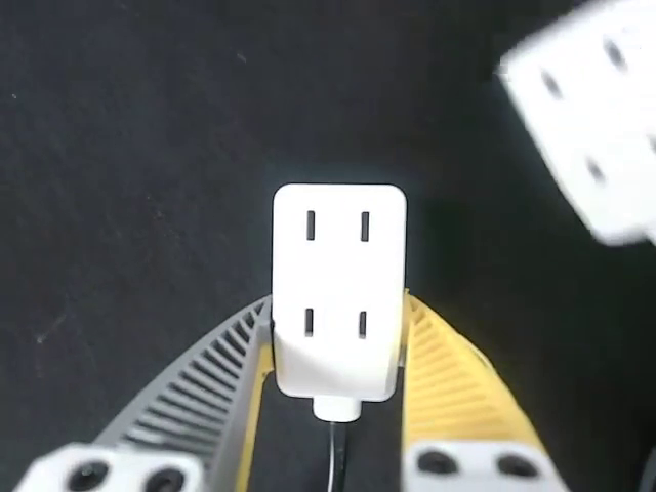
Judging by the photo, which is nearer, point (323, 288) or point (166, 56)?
point (323, 288)

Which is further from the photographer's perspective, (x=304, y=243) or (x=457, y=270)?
(x=457, y=270)

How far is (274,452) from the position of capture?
0.473 feet

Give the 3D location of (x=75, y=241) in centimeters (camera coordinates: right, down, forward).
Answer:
(-7.4, 0.0, 14.2)

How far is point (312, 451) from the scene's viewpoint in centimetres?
14.2

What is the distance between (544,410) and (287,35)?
0.406ft

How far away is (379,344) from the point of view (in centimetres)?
10.6

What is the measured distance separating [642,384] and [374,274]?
8.3 centimetres

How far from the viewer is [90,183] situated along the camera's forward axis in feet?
0.46

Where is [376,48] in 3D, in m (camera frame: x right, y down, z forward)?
(0.015, -0.050, 0.121)

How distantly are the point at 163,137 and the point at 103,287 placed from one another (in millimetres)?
50

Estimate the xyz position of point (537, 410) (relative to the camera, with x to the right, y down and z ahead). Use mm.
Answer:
(61, 47, 130)

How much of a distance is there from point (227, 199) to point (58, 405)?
0.09 m

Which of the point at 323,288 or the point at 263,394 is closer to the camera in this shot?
the point at 323,288

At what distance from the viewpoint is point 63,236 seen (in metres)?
0.14

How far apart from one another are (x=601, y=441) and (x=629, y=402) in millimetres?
14

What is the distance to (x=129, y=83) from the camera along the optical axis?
132mm

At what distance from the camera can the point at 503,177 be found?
0.12 metres

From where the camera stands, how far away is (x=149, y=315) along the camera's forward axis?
0.468 ft

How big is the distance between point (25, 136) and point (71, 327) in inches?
2.35

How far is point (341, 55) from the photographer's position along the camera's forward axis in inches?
4.82
